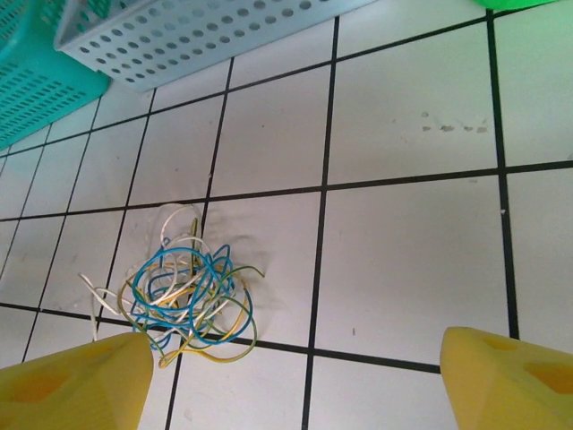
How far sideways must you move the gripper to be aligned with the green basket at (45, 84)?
Estimate: 26.0 centimetres left.
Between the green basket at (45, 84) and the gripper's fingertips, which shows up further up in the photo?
In the photo, the green basket at (45, 84) appears further up.
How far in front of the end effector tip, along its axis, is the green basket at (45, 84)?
Estimated 32.8 centimetres.
